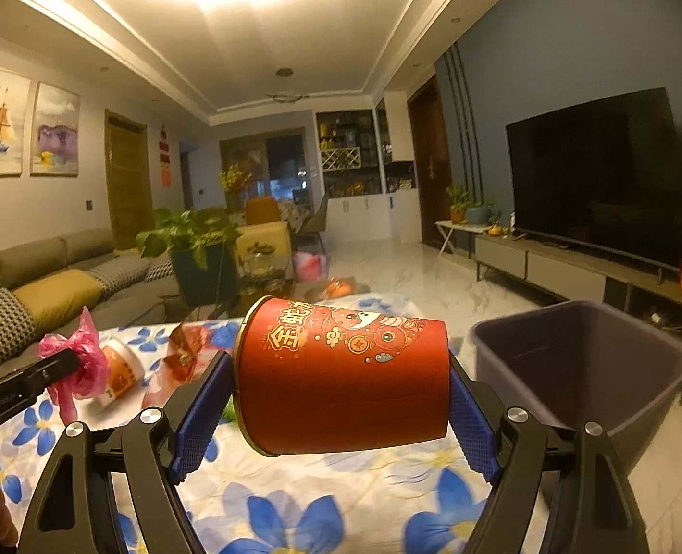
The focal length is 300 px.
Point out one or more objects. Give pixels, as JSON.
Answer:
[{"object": "dark television", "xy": [594, 171]}]

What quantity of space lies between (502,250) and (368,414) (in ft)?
7.024

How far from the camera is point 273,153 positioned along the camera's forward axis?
477.7 centimetres

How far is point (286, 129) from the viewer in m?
4.669

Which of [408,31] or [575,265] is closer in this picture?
[575,265]

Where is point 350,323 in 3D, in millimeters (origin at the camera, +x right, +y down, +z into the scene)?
(4, 18, 113)

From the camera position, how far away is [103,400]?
0.833 ft

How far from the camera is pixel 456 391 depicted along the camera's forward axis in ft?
0.291

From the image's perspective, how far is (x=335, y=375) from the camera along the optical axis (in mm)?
98

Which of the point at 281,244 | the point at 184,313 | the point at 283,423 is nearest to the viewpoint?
the point at 283,423

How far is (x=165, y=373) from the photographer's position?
0.922 feet

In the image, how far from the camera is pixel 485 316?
1.649 m

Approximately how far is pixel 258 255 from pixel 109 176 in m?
2.486

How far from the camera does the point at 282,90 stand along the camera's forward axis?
12.739ft

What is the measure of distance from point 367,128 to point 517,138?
351.6 cm

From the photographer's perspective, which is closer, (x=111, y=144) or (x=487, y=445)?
(x=487, y=445)

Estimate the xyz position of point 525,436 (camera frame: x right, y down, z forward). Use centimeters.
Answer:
(4.8, 4.1, 5.8)

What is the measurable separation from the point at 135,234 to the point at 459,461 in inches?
139.45
